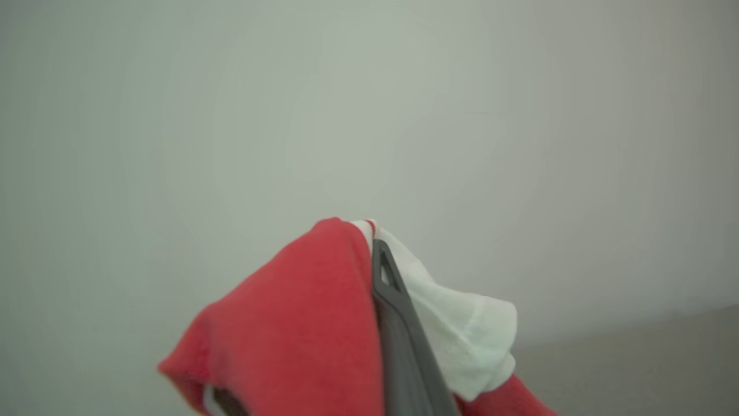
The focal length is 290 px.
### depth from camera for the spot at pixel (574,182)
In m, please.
The spot at pixel (574,182) sits about 0.619 metres away.

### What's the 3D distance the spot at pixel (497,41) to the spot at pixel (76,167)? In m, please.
The distance is about 1.010 metres.

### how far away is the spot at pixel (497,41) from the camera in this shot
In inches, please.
That's 23.2 inches.

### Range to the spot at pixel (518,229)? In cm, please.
63.5 centimetres or so.

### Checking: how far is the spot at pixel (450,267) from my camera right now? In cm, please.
Somewhere near 65.0 centimetres.

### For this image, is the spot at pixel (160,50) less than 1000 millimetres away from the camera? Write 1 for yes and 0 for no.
1

